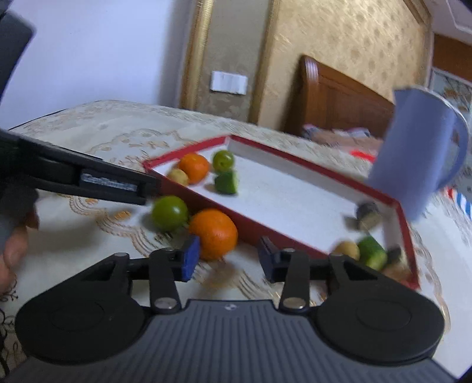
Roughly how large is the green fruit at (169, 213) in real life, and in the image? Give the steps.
Actual span ≈ 3.4 cm
Endpoints: (165, 196), (173, 231)
Apparent span = √((173 - 165)² + (231 - 196)²) = 36 px
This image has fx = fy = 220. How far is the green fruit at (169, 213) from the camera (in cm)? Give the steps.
Depth = focal length × actual span / apparent span = 220 × 3.4 / 36 = 20.8 cm
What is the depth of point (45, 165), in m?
0.07
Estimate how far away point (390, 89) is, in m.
1.53
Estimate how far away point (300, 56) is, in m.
1.05
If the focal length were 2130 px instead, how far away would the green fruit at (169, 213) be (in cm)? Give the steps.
Depth = focal length × actual span / apparent span = 2130 × 3.4 / 36 = 201.2 cm
